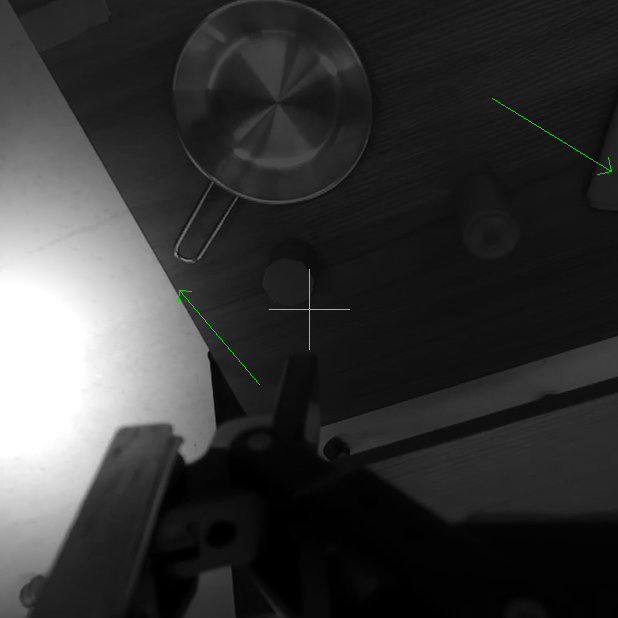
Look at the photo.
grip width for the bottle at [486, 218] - 4 centimeters
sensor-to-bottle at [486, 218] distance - 40 centimeters
